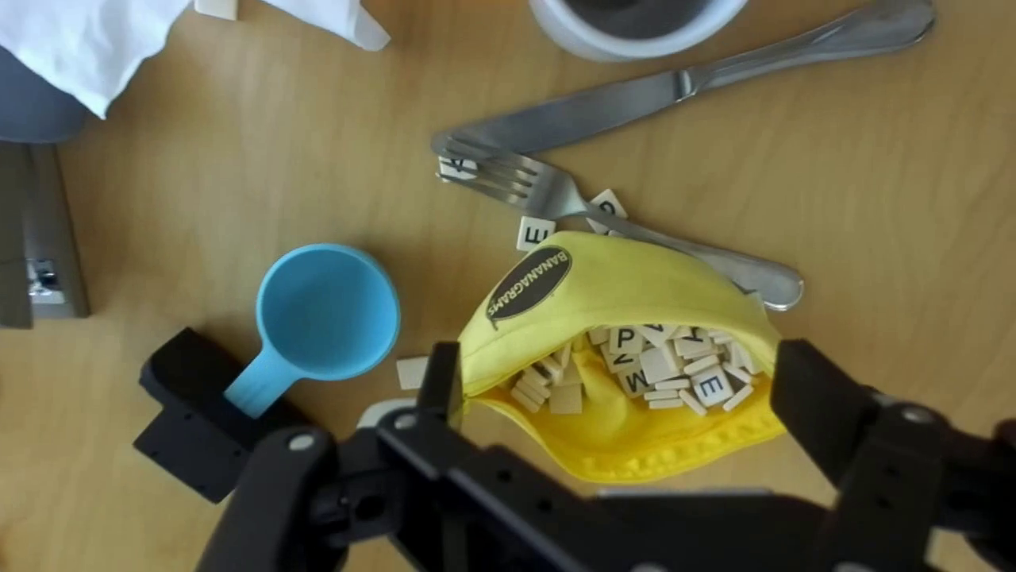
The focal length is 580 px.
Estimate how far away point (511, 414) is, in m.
0.31
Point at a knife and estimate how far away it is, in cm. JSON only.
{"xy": [887, 25], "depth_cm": 27.7}
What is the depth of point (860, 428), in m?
0.12
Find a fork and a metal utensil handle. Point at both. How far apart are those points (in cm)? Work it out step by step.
Fork: pixel (517, 179), depth ~ 30.1 cm
Metal utensil handle: pixel (760, 275), depth ~ 31.9 cm
Gap in the image plane ~ 14.2 cm
Depth gap = 31.9 - 30.1 = 1.8 cm
Distance = sqrt(gap in the image plane**2 + depth gap**2) = sqrt(14.2**2 + 1.8**2) = 14.3 cm
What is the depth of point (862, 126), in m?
0.30
